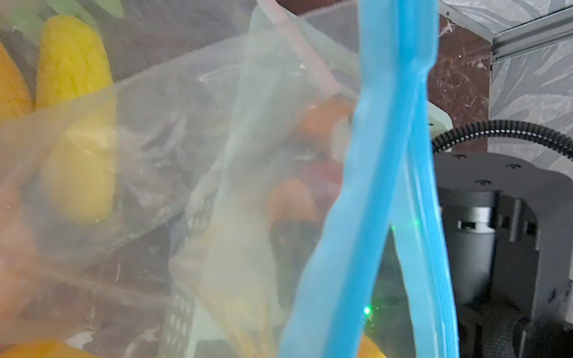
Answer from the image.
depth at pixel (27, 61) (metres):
0.273
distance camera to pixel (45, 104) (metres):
0.255
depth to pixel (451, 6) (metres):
0.635
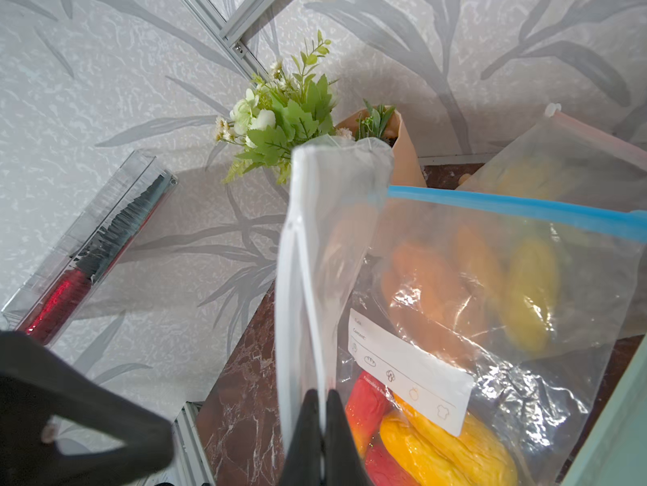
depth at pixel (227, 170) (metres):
0.661
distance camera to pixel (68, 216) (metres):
0.504
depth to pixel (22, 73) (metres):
0.440
